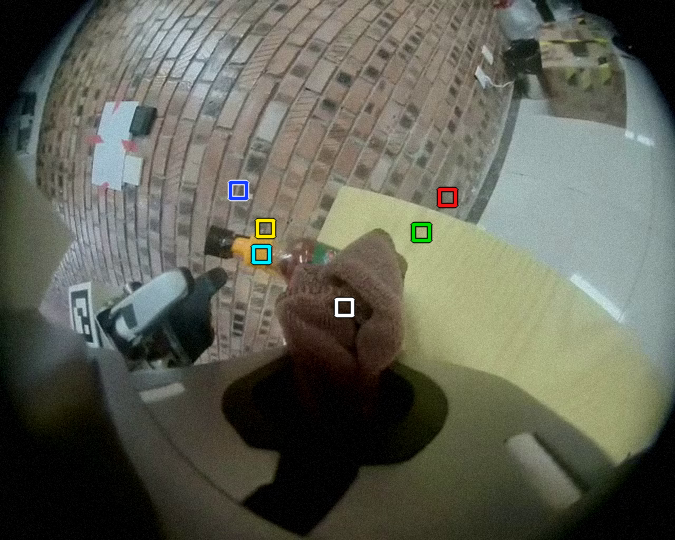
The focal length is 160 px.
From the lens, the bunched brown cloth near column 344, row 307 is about five centimetres away.
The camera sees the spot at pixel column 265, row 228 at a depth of forty-eight centimetres.
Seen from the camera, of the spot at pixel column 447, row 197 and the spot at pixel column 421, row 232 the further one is the spot at pixel column 447, row 197.
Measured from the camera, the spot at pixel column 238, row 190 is forty centimetres away.
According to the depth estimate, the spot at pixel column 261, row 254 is sixteen centimetres from the camera.
